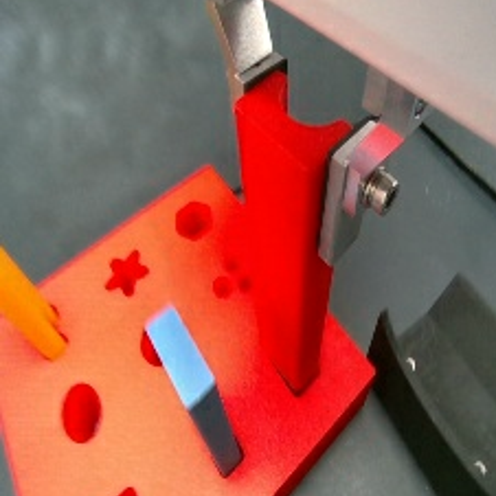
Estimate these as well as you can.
gripper aperture needed for the blue-grey notched block in millimeters? Leave out the unit.
Answer: 16
